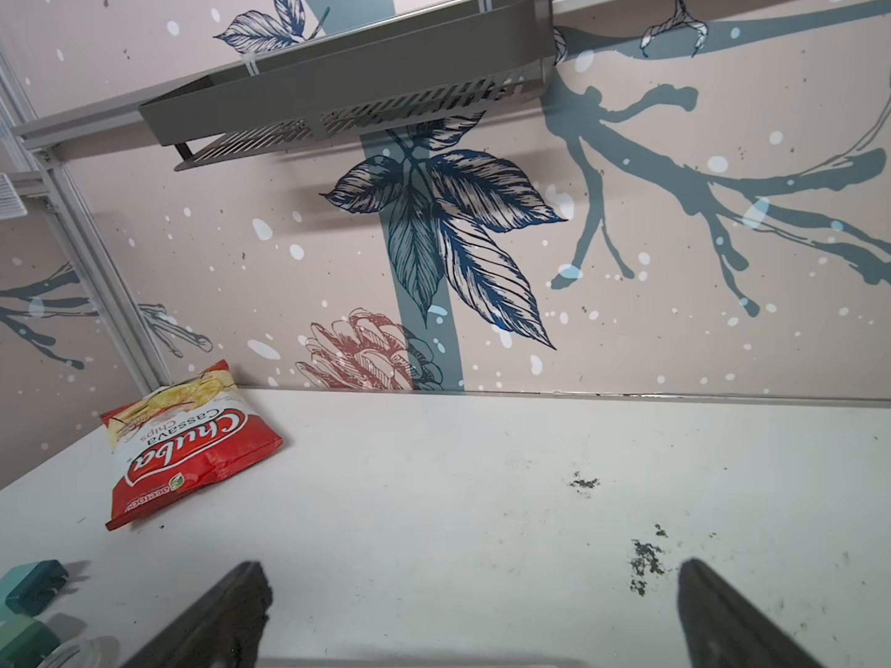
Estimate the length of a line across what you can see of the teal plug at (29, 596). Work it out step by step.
Physical span: about 5.0 cm
Endpoints: (6, 573), (42, 610)
Apparent span = sqrt((42 - 6)^2 + (610 - 573)^2) = 52 px
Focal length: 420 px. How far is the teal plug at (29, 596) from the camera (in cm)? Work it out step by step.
Depth = focal length * physical span / apparent span = 420 * 5.0 / 52 = 40.4 cm
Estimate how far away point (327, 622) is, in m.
0.336
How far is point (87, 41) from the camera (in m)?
0.571
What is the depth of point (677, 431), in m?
0.463
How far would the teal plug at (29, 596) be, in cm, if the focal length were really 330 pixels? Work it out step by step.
Depth = focal length * physical span / apparent span = 330 * 5.0 / 52 = 31.7 cm
